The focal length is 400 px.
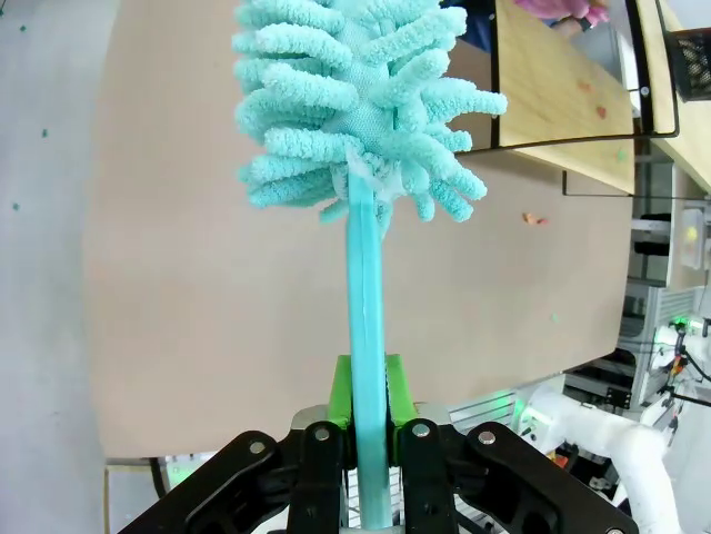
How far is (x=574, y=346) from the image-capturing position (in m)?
0.85

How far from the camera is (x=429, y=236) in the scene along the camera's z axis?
0.57 metres

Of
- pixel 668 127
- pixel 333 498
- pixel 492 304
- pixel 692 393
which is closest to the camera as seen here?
pixel 333 498

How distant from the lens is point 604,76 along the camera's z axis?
20.41 inches

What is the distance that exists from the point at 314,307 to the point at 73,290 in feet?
3.38

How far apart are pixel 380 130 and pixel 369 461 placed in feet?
0.31

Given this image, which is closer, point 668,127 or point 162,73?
point 668,127

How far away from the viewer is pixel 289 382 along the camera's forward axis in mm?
491

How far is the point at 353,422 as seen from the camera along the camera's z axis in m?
0.11

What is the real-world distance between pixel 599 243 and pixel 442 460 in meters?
0.95

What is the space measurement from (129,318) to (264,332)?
16.0cm

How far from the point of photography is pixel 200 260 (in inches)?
16.26

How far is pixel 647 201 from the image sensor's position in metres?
2.79

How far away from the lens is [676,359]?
5.955ft

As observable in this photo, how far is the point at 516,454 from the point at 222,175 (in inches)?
16.07

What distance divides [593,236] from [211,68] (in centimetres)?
85.0

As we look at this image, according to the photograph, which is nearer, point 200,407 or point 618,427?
point 200,407

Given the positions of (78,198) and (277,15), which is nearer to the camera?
(277,15)

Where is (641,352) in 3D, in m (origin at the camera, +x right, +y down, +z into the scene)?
(1.405, 0.339, 1.674)

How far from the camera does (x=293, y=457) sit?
0.10m

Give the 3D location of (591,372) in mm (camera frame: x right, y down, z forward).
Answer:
(1382, 527, 2127)

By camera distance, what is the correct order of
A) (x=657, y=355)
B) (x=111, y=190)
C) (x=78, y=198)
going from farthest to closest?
(x=657, y=355), (x=78, y=198), (x=111, y=190)

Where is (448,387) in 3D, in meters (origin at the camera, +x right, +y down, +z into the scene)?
(0.140, 0.169, 0.638)
